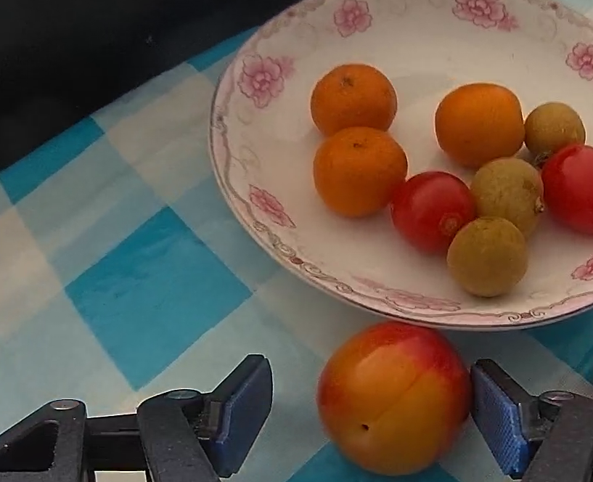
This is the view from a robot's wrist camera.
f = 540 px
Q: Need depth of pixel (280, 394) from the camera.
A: approximately 16.9 cm
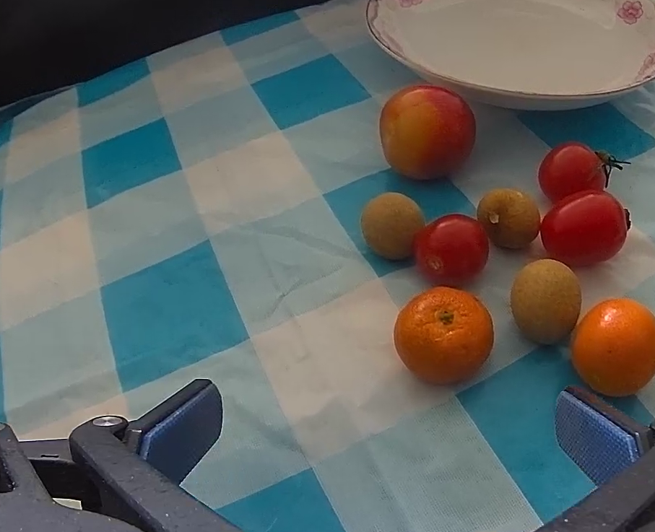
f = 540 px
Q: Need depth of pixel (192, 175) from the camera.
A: approximately 26.2 cm
